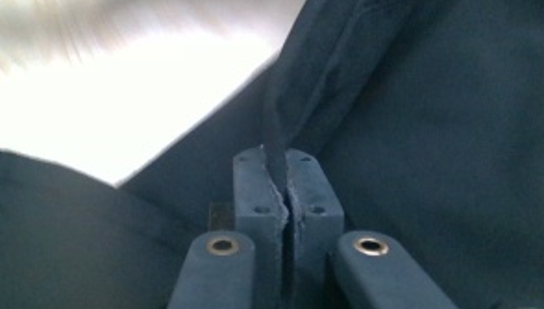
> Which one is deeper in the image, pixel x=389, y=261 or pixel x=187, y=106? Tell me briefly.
That would be pixel x=187, y=106.
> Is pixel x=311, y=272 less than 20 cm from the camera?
Yes.
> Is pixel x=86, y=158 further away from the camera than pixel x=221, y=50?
No.
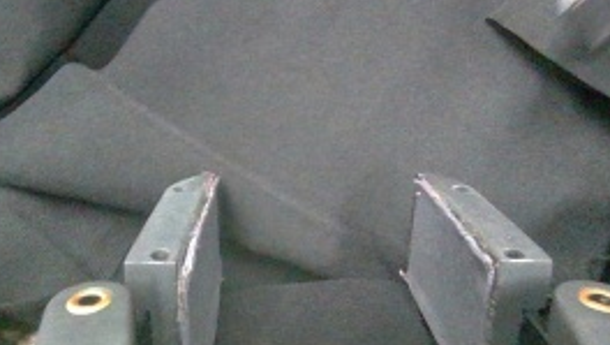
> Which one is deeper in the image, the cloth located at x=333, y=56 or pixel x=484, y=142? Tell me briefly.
That would be the cloth located at x=333, y=56.
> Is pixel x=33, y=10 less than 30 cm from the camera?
Yes.
